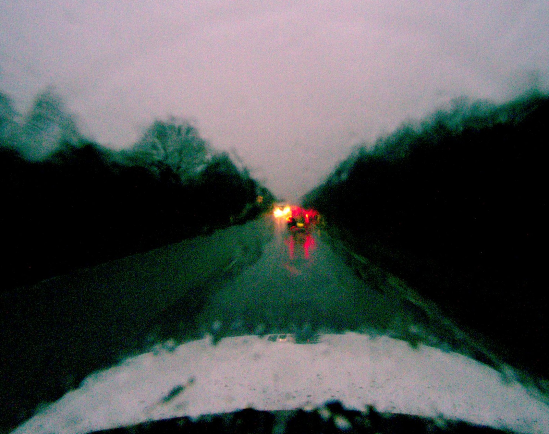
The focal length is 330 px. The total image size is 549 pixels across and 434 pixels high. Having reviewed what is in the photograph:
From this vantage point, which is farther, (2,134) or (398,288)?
(2,134)

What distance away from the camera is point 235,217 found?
35135 mm

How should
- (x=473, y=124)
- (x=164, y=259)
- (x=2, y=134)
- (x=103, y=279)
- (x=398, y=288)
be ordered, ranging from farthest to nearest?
(x=473, y=124)
(x=2, y=134)
(x=164, y=259)
(x=103, y=279)
(x=398, y=288)

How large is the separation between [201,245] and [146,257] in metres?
3.45

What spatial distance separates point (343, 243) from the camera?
14526 mm

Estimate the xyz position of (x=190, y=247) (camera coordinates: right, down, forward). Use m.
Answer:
(-3.48, 1.25, 14.06)

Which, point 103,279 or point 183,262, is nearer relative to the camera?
point 103,279

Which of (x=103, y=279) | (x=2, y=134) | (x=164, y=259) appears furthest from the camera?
(x=2, y=134)

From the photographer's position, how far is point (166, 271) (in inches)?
332

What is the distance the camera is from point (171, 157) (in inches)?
1386

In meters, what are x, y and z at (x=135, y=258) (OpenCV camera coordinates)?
(-4.66, 1.37, 11.44)

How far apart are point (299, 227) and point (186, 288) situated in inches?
665

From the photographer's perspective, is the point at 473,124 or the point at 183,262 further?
the point at 473,124

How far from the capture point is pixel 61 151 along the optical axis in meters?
15.5

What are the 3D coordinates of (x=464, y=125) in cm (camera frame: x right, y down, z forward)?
(894, -423, 1507)

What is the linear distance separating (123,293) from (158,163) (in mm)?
24003

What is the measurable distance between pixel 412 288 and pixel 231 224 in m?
29.4

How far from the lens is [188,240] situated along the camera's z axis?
1831cm

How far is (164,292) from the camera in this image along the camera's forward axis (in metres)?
6.53

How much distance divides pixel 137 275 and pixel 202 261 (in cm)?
232

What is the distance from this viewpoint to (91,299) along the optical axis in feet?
20.1

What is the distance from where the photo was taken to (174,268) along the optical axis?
9199 millimetres

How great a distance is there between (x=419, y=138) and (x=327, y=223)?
12.8 metres
